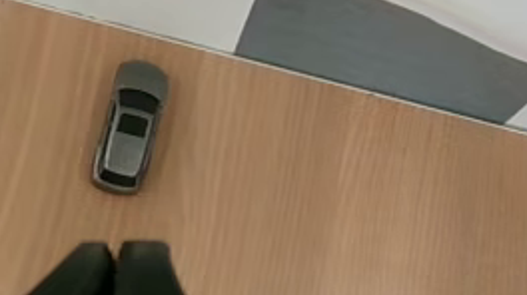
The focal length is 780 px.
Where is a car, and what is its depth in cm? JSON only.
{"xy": [138, 96], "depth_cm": 38.1}
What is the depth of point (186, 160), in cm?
39.5
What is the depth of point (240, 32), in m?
0.40
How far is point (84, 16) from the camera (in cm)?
40.9
